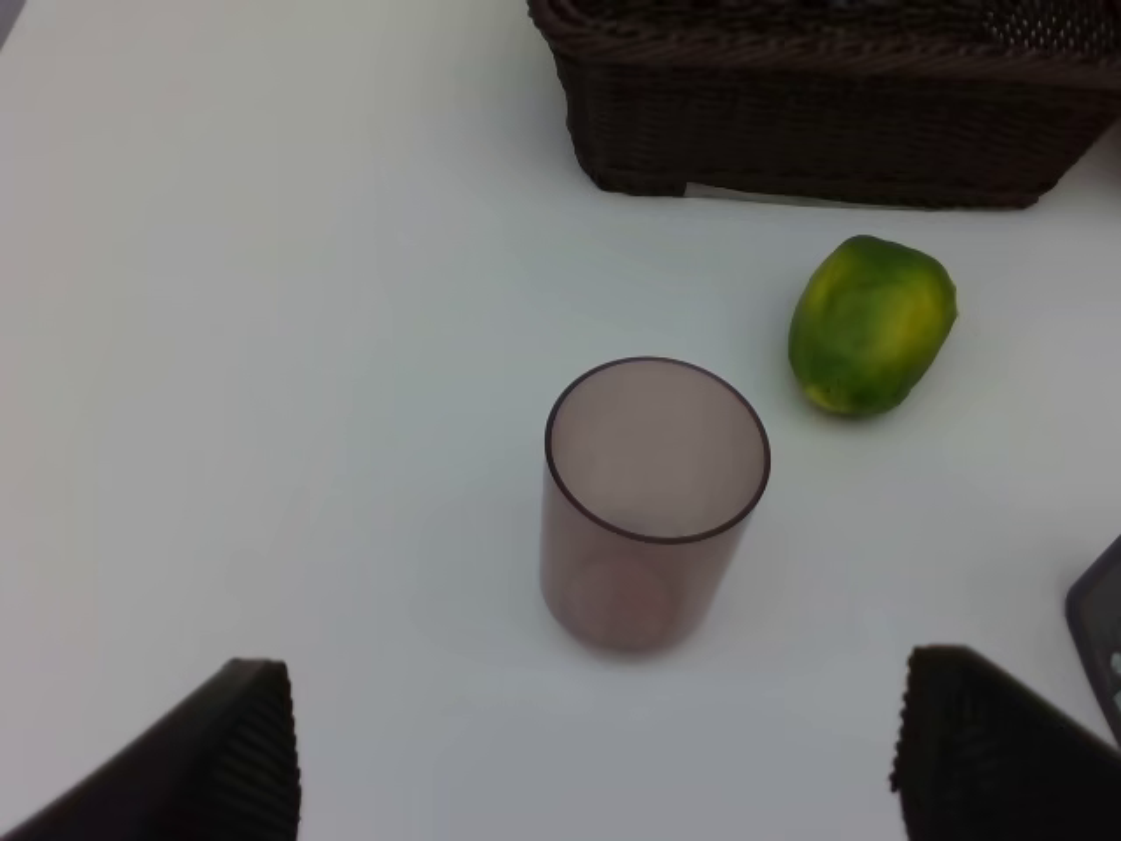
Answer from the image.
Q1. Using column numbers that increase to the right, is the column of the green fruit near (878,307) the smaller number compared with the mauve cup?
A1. No

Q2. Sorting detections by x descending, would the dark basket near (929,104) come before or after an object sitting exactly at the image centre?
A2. Before

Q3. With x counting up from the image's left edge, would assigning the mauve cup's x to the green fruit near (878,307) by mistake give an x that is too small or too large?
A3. Too small

